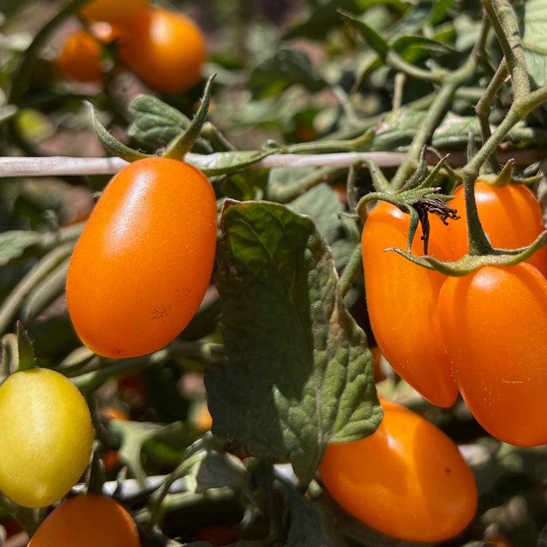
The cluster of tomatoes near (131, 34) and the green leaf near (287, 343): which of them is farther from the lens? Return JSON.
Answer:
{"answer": "cluster of tomatoes"}
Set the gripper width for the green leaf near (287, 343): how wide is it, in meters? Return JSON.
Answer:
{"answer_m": 0.035}
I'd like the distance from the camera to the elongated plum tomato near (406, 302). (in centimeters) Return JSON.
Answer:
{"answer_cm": 24.9}
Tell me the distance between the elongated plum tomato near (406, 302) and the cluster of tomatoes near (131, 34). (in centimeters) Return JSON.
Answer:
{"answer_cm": 18.8}
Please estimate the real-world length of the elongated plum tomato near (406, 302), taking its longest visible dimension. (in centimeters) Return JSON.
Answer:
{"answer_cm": 4.2}
